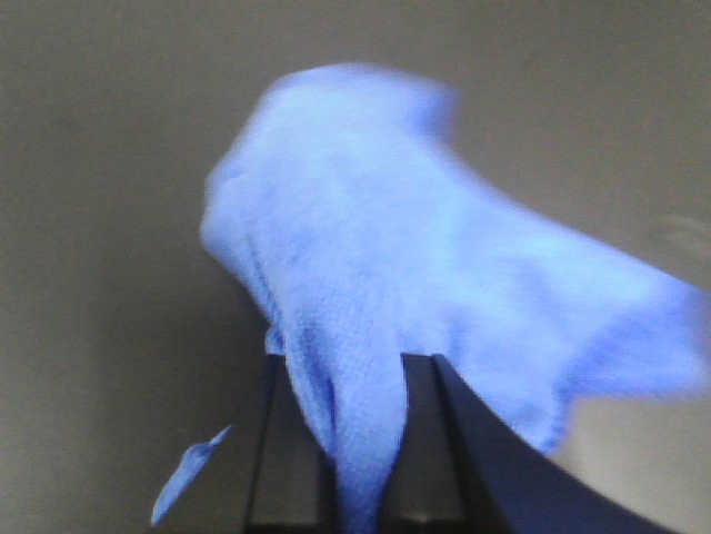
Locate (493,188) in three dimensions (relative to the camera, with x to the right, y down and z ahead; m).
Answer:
(0.044, -0.019, 0.175)

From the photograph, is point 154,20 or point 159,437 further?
point 154,20

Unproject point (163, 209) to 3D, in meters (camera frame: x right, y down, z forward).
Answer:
(-0.058, -0.012, 0.169)

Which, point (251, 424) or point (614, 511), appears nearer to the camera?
point (614, 511)

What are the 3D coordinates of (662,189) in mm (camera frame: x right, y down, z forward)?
(98, -19, 176)

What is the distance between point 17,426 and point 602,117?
0.649ft

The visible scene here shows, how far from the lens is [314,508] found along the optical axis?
7.4cm

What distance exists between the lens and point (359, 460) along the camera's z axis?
0.284 ft

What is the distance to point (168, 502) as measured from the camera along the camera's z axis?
16.4 cm

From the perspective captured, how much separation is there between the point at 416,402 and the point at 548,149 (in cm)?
11.3

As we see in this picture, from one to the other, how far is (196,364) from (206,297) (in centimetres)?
1.9

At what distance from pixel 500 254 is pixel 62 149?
0.473 ft

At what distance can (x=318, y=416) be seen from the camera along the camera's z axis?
0.298 ft

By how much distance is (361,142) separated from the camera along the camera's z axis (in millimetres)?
167

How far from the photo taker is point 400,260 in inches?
7.36

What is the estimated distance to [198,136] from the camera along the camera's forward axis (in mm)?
175

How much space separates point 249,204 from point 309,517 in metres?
0.09

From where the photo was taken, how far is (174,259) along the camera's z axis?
16.5 centimetres

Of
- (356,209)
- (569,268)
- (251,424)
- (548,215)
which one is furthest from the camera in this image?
(569,268)

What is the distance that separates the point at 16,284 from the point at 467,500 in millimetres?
143

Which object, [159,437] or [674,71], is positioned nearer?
[159,437]

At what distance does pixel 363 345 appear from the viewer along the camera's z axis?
10.2 centimetres

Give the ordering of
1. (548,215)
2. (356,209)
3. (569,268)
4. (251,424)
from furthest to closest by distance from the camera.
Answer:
1. (569,268)
2. (548,215)
3. (356,209)
4. (251,424)
